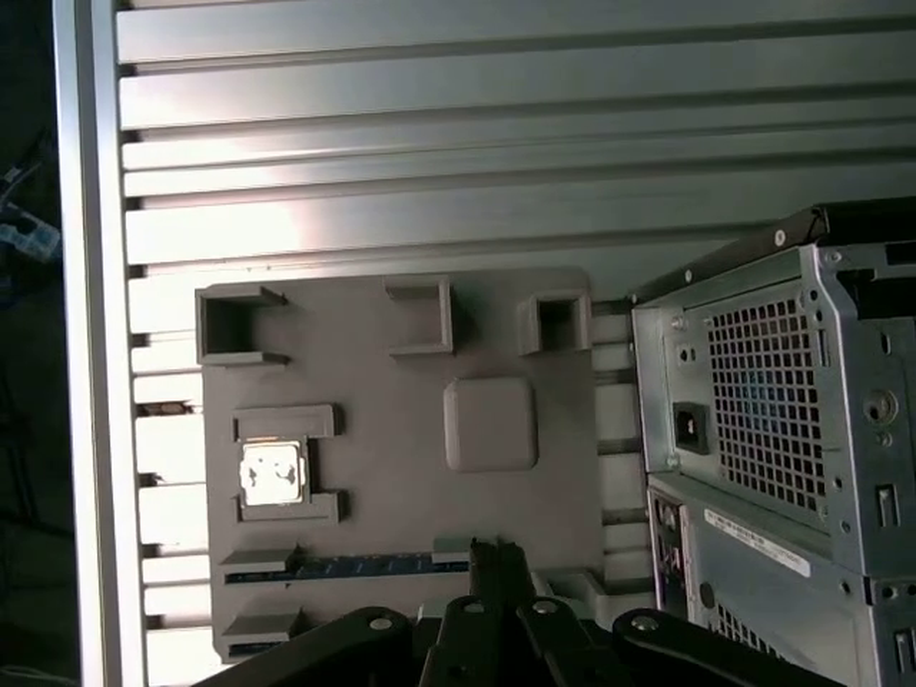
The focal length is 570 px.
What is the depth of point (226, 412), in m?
0.314
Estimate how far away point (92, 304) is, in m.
0.322
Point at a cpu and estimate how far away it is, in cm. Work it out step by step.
Pixel: (274, 474)
Edge pixels: (240, 476), (307, 471)
Apparent span = √((307 - 240)² + (476 - 471)²) = 67 px
Actual span ≈ 3.6 cm
Distance = focal length · actual span / apparent span = 570 · 3.6 / 67 = 30.6 cm
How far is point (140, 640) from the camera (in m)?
0.315
